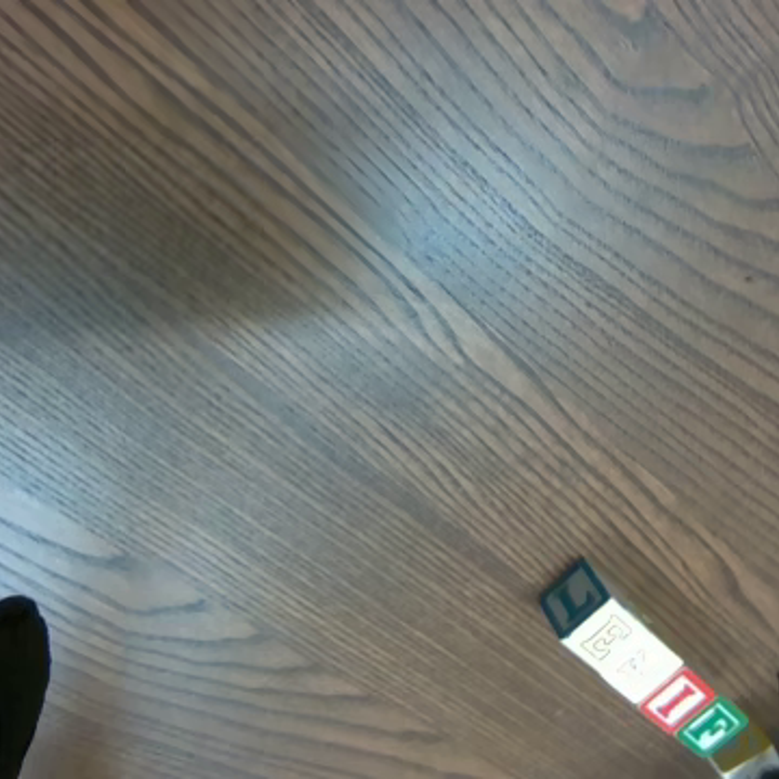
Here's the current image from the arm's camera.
Input: How far is the green block at [721, 721] from where the picture was taken, in centimetres? Tell me briefly.
Output: Measured from the camera, the green block at [721, 721] is 33.8 centimeters away.
Input: In which lateral direction, left or right, does the green block at [721, 721] sit relative to the gripper? Tell me briefly.
Output: Relative to my fingers, the green block at [721, 721] is on my right.
